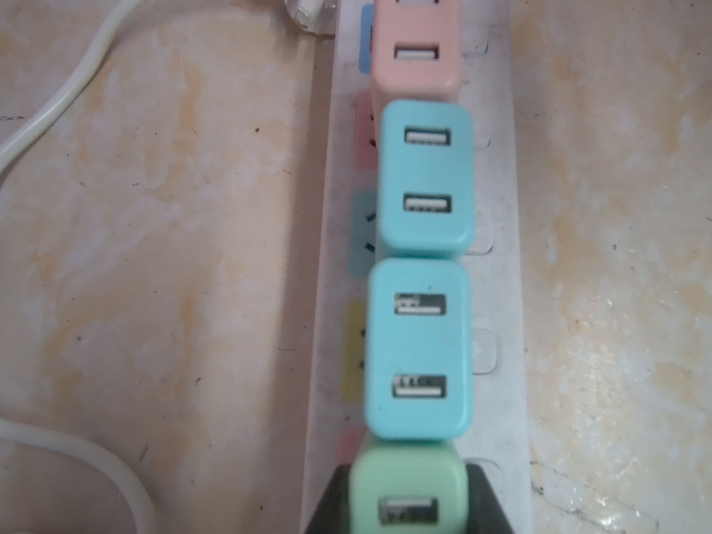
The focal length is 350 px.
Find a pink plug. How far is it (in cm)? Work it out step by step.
Pixel: (415, 30)
Edges: (371, 56), (461, 56)
Span in pixels = 461 − 371 = 90 px
Actual span ≈ 2.5 cm
Distance from the camera = focal length × actual span / span in pixels = 350 × 2.5 / 90 = 9.7 cm
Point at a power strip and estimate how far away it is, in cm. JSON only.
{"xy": [496, 302], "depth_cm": 13.1}
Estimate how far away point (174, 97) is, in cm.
18.3
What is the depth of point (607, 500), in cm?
14.5
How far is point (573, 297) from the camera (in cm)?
16.2
